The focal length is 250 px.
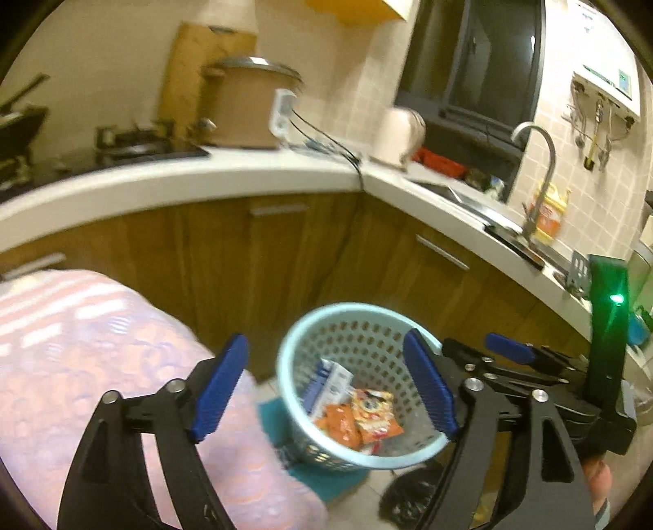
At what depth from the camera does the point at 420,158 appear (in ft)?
3.411

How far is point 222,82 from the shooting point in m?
0.419

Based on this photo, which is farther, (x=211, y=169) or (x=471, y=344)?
(x=471, y=344)

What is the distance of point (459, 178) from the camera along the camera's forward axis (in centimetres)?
95.5

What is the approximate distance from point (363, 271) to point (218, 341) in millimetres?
448

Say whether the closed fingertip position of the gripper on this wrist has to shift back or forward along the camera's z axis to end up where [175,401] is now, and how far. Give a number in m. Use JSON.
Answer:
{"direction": "back", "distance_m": 0.070}

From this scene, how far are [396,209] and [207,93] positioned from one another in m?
0.560

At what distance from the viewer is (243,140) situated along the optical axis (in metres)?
0.521

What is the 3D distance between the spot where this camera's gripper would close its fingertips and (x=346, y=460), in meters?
0.178

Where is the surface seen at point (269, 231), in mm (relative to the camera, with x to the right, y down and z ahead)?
(-122, -85, 526)

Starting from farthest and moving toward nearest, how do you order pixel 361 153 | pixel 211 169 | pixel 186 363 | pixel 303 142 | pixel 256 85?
pixel 361 153 > pixel 303 142 > pixel 256 85 > pixel 211 169 > pixel 186 363

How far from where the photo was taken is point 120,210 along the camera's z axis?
26.9 centimetres

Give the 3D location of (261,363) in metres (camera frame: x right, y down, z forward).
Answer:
(-0.223, 0.317, 0.799)

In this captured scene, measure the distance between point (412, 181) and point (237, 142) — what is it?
0.499 meters

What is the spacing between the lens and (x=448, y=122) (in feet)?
3.036

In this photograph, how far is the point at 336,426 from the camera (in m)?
0.357

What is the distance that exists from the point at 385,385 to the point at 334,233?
0.412 metres

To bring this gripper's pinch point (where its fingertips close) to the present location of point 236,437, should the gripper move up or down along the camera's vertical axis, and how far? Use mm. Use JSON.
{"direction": "down", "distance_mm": 102}

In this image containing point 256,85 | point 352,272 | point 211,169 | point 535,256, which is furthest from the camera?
point 352,272

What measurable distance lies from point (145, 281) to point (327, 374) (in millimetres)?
372

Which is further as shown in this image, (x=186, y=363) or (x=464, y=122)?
(x=464, y=122)

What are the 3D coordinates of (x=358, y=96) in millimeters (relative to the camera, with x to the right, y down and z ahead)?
(142, -770, 910)

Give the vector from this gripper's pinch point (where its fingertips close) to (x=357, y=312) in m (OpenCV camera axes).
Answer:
(0.053, 0.036, 0.284)

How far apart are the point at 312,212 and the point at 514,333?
0.551 metres

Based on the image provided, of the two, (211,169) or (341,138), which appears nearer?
(211,169)

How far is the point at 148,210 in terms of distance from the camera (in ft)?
1.031

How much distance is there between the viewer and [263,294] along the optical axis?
0.627 meters
